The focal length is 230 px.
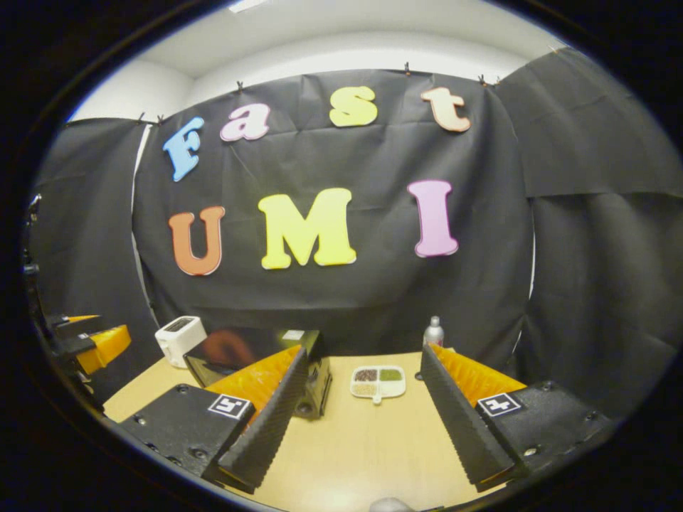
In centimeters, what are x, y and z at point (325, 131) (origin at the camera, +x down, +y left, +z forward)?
(-56.9, 7.6, 79.7)

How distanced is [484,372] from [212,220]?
961mm

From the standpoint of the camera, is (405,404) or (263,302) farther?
(263,302)

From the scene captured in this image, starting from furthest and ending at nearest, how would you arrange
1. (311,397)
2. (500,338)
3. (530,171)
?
(500,338), (530,171), (311,397)

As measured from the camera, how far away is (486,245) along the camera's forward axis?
0.730 m

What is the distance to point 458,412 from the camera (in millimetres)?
65

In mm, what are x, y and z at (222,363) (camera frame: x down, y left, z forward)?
(280, 286, 424)

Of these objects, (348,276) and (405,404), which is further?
(348,276)

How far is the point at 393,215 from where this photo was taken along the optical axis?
0.775m

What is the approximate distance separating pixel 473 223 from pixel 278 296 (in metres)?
0.792

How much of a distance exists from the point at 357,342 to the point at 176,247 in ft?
3.009

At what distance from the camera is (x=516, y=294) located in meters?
0.714

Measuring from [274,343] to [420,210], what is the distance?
0.665 m

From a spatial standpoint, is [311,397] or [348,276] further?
[348,276]

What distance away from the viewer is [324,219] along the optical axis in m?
0.802

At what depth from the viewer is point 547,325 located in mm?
550

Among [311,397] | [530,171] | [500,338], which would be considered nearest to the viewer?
[311,397]

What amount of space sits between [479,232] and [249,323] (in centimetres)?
97.0

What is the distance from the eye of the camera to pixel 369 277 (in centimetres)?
79.0

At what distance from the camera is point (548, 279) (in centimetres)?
57.7

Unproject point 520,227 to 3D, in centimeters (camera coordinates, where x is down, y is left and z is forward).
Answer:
(-13.5, -69.4, 68.4)

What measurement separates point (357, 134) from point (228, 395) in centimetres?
94.6

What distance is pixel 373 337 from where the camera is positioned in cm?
81.1
